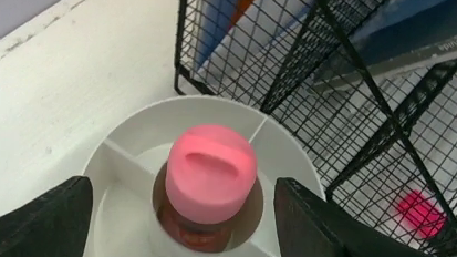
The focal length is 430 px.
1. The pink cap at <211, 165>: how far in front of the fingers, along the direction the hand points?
Around 29 millimeters
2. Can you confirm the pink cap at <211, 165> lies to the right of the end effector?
Yes
